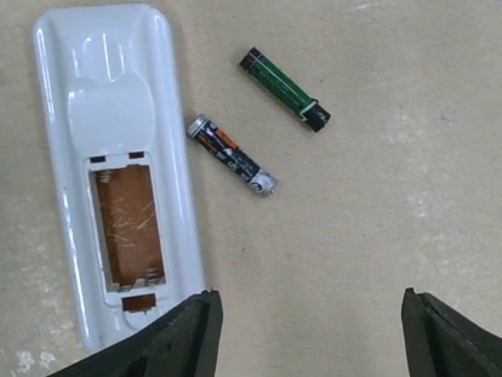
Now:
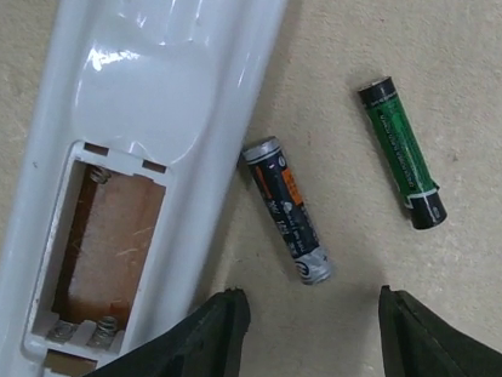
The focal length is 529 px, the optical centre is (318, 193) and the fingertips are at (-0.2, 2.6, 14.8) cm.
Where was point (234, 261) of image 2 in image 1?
[214, 205]
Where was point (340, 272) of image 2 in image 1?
[283, 183]
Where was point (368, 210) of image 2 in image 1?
[282, 136]
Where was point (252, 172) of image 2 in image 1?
[197, 140]
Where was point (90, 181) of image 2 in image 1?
[101, 183]
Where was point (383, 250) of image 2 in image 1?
[305, 157]
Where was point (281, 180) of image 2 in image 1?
[217, 137]
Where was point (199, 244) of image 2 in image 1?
[186, 201]
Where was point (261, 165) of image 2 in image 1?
[201, 133]
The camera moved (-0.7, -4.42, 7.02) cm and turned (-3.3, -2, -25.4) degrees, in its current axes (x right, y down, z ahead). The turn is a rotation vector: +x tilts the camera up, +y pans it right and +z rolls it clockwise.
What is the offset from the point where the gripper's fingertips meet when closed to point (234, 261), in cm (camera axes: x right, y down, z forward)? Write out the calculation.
In image 1: (214, 205)
Lens distortion: small
Without the rotation = (214, 205) rotated by (3.3, 2, 25.4) degrees = (244, 134)
Shift in y = 134 - 261 = -127 px
Pixels from centre = 134 - 193 = -59 px
Depth = (focal length * move down - pixels from centre * move ahead) / shift = (529 * (-4.42) - (-59) * 7.02) / (-127) = (-2338.18 - (-414.18)) / (-127) = -1924 / (-127) = 15.1 cm
Right of the camera = (x - centre x) * depth / focal length = (234 - 318) * 15.1 / 529 = -2.4 cm
Down from the camera = (y - centre y) * depth / focal length = (261 - 193) * 15.1 / 529 = 1.9 cm
Offset = (right, down, depth) - fingertips = (-2.4, 1.9, 15.1) - (-0.2, 2.6, 14.8) = (-2.2, -0.7, 0.3) cm
Between the fingers? maybe
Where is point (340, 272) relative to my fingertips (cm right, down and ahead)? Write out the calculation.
In image 1: (283, 183)
Lens distortion: small
Without the rotation = (283, 183) rotated by (3.3, 2, 25.4) degrees = (315, 143)
Shift in y = 143 - 272 = -129 px
Pixels from centre = 143 - 193 = -50 px
Depth = (focal length * move down - pixels from centre * move ahead) / shift = (529 * (-4.42) - (-50) * 7.02) / (-129) = (-2338.18 - (-351)) / (-129) = -1987.18 / (-129) = 15.4 cm
Right of the camera = (x - centre x) * depth / focal length = (340 - 318) * 15.4 / 529 = 0.6 cm
Down from the camera = (y - centre y) * depth / focal length = (272 - 193) * 15.4 / 529 = 2.3 cm
Offset = (right, down, depth) - fingertips = (0.6, 2.3, 15.4) - (-0.2, 2.6, 14.8) = (0.8, -0.3, 0.6) cm
Between the fingers? maybe
